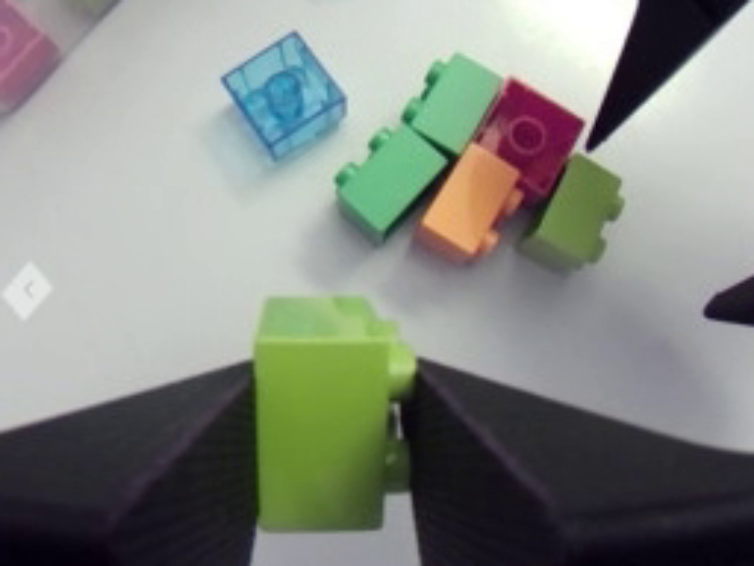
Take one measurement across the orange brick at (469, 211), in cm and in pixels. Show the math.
Physical size: about 3.5 cm
Edge pixels: (443, 255), (502, 160)
Size in pixels = sqrt((502 - 443)^2 + (255 - 160)^2) = 112 px
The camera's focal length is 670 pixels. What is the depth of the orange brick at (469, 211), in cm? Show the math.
Depth = focal length * physical size / size in pixels = 670 * 3.5 / 112 = 20.9 cm
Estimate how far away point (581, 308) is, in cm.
22.6
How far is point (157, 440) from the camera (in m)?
0.06
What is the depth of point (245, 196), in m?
0.24
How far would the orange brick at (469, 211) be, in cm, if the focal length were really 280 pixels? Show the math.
Depth = focal length * physical size / size in pixels = 280 * 3.5 / 112 = 8.8 cm
